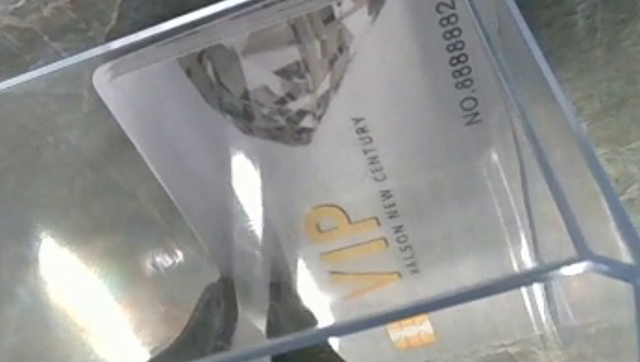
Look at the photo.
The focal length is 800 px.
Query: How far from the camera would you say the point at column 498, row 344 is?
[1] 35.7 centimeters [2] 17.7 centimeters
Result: [2] 17.7 centimeters
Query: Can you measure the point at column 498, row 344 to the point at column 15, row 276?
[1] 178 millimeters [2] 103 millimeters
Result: [2] 103 millimeters
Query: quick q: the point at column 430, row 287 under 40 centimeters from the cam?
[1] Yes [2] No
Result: [1] Yes
